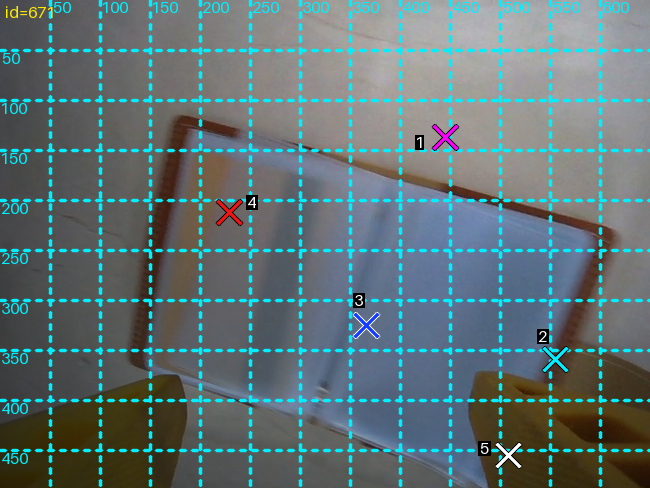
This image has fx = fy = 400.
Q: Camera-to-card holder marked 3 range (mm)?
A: 143 millimeters
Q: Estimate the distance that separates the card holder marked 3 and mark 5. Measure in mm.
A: 70 millimeters
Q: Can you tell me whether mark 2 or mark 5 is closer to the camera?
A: mark 5
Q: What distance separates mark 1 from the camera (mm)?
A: 138 millimeters
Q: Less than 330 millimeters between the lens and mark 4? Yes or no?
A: yes
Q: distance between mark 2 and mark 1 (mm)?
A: 85 millimeters
